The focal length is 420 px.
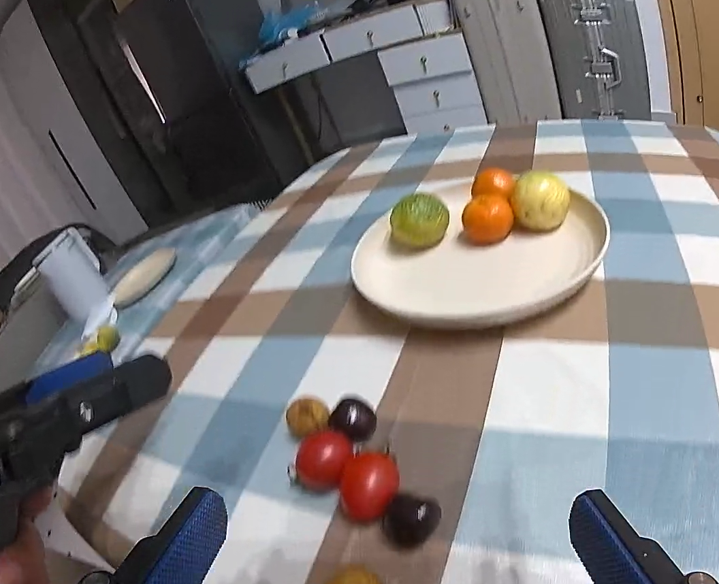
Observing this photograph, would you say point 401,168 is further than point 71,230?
No

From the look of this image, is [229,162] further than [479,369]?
Yes

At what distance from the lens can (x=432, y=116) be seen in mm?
1818

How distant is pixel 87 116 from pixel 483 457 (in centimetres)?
347.3

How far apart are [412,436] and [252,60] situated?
7.159 feet

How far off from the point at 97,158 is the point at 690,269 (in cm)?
359.6

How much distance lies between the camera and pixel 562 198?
1.014 feet

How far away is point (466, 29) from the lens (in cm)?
146.3

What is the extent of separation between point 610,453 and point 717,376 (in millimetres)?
89

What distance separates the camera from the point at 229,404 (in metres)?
0.310

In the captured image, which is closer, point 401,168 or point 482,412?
point 482,412

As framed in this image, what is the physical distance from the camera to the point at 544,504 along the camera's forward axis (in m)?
0.162

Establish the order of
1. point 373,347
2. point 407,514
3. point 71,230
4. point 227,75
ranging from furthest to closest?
point 227,75 > point 71,230 > point 373,347 > point 407,514

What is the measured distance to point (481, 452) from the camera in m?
0.199

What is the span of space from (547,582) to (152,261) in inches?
44.51

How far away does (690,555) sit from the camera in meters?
0.110

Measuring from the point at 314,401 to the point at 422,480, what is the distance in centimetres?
8.1

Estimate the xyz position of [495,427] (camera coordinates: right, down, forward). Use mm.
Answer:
(73, 72, 208)

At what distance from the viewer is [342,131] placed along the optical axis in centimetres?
240.1

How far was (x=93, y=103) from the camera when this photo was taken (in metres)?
2.385

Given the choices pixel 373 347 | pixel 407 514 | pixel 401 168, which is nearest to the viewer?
pixel 407 514

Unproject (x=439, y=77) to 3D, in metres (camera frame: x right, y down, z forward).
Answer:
(0.322, -0.971, 1.668)

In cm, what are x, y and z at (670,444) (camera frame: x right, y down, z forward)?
(15.6, 6.9, 15.6)
